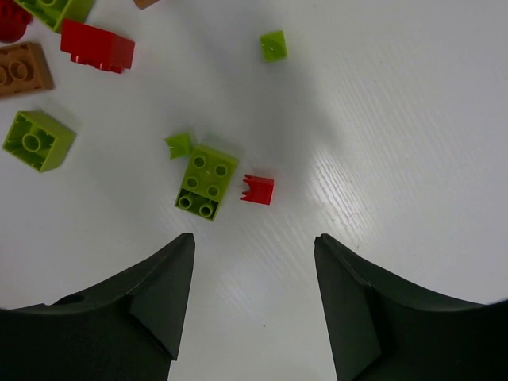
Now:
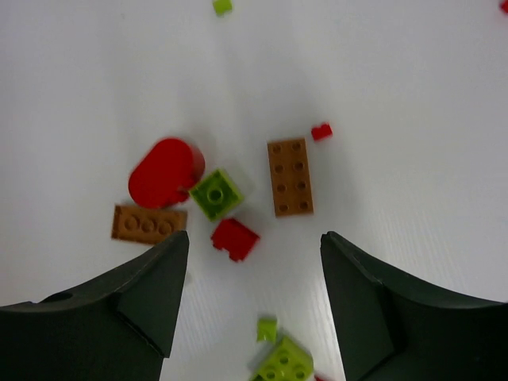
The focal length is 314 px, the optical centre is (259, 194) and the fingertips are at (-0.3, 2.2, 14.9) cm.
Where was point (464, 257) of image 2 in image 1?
out of view
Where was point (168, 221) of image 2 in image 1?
[20, 60]
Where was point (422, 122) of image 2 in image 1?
out of view
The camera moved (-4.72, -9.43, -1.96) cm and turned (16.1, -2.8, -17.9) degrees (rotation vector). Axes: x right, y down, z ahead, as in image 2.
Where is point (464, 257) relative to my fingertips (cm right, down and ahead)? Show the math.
Same point in image 1: out of view, so can't triangulate
Depth ≈ 24.4 cm
Right of the camera ≈ 16.2 cm
Down from the camera ≈ 5.0 cm
From the fingertips = (right, down, depth) - fingertips = (16.2, 5.0, 24.4) - (-0.3, 2.2, 14.9) = (16.5, 2.8, 9.5) cm
Is that point where the fingertips would close? no
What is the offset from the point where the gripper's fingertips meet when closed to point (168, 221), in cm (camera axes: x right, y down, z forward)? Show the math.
Same point in image 1: (20, 60)
Lens distortion: small
Corrected for the turn = (20, 60) rotated by (-16.1, 2.8, 17.9) degrees = (98, 102)
Parallax in y = 102 - 221 = -119 px
Pixels from centre = 102 - 194 = -92 px
Depth = (focal length × move down - pixels from centre × move ahead) / parallax = (314 × (-9.43) - (-92) × (-1.96)) / (-119) = (-2961.02 - 180.32) / (-119) = -3141.34 / (-119) = 26.4 cm
Right of the camera = (x - centre x) × depth / focal length = (168 - 259) × 26.4 / 314 = -7.7 cm
Down from the camera = (y - centre y) × depth / focal length = (221 - 194) × 26.4 / 314 = 2.3 cm
From the fingertips = (right, down, depth) - fingertips = (-7.7, 2.3, 26.4) - (-0.3, 2.2, 14.9) = (-7.4, 0.1, 11.5) cm
Is that point where the fingertips would close? no
